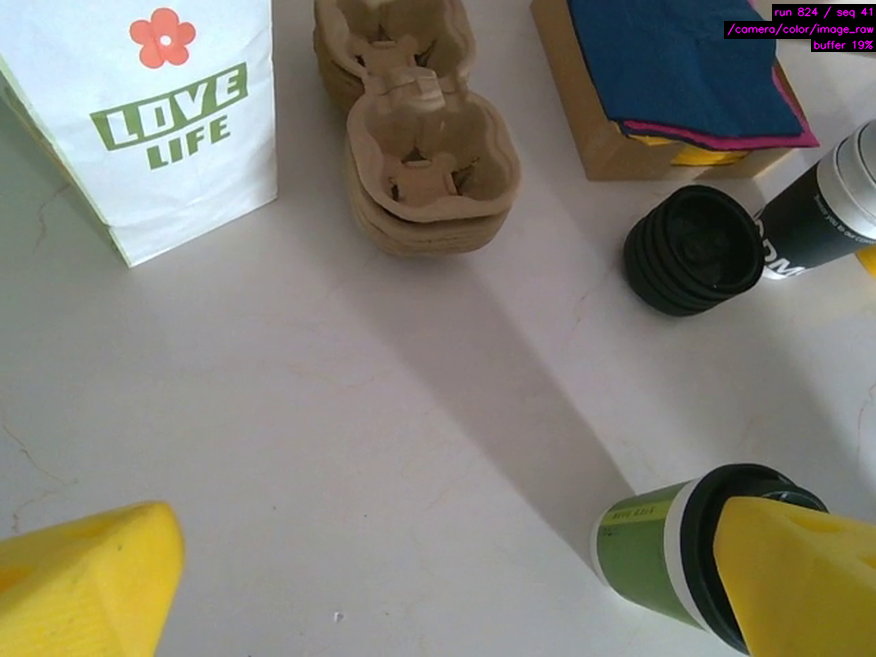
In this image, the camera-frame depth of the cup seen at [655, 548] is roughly 27.9 centimeters.
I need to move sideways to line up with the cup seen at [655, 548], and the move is 11.0 centimeters to the right.
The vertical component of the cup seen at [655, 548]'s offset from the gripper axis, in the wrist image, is 15.2 centimeters down.
